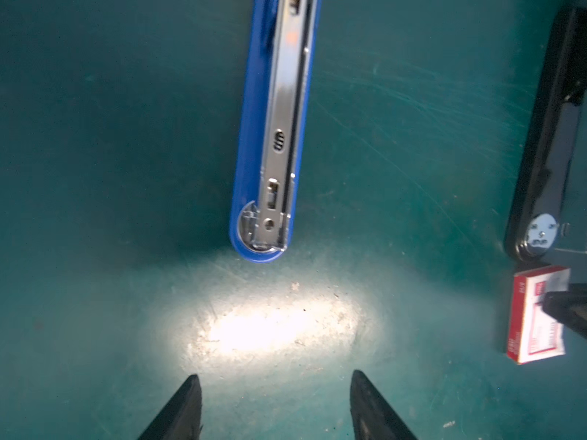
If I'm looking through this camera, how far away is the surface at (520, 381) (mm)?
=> approx. 230 millimetres
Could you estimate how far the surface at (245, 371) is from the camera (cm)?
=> approx. 15.9 centimetres
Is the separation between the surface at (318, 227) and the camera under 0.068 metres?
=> nope
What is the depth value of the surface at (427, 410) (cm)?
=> approx. 20.6 centimetres
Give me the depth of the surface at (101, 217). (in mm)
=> approx. 125 millimetres
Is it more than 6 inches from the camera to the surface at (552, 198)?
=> yep
